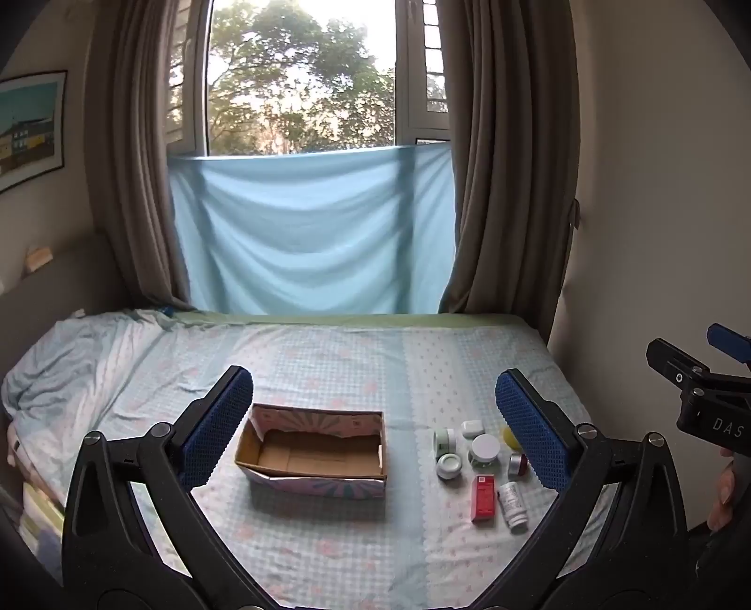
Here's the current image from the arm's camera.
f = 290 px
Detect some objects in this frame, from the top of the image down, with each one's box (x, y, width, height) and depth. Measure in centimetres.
grey curtain: [437, 0, 142, 341]; 66.6 cm
blue cloth: [169, 143, 286, 172]; 117.4 cm
open cardboard box: [235, 404, 151, 95]; 59.0 cm
small white box: [461, 420, 24, 20]; 64.1 cm
small metal tin: [508, 453, 20, 26]; 51.8 cm
red box: [471, 475, 25, 47]; 44.3 cm
white pill bottle: [497, 481, 31, 49]; 42.7 cm

